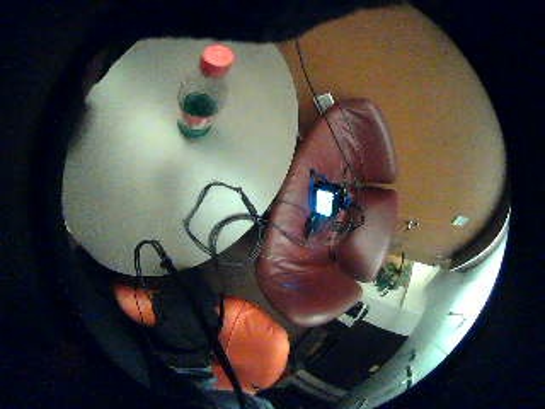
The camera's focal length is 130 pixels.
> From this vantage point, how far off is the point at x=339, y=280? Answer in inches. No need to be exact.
18 inches.
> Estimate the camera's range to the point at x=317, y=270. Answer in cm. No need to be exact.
47 centimeters.
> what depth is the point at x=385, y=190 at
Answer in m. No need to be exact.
0.75 meters.
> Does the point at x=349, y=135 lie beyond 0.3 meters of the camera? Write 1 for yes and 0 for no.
1
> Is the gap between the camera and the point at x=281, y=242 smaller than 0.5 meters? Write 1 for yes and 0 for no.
1
